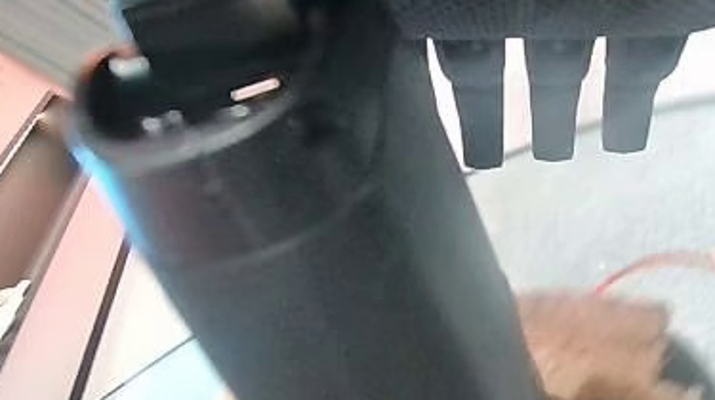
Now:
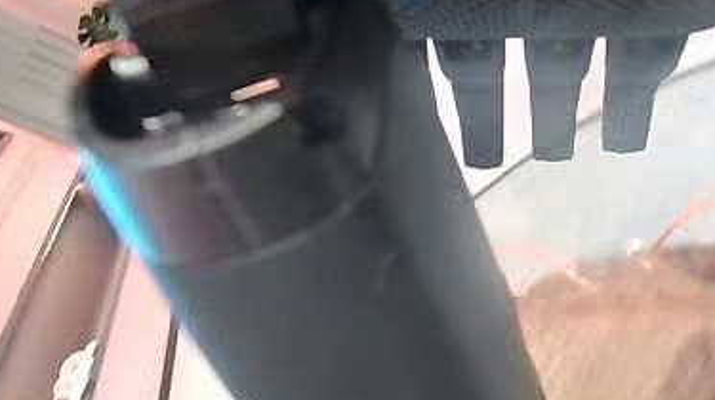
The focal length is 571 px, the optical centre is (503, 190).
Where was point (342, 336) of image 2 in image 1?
on the gripper
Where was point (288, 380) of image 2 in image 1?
on the gripper
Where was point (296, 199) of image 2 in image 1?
on the gripper
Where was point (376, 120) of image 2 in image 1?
on the gripper
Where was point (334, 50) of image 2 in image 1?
on the gripper
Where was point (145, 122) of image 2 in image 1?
on the gripper
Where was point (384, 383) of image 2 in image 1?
on the gripper
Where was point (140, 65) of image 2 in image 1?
on the gripper
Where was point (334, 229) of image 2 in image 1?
on the gripper
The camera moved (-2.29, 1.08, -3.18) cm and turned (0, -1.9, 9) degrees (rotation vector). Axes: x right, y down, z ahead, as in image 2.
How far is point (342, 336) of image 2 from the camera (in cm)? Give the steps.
Match in image 1: it moves with the camera, so can't triangulate
Estimated depth ≈ 6.7 cm
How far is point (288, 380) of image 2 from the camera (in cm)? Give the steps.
Match in image 1: it moves with the camera, so can't triangulate
Estimated depth ≈ 7.0 cm
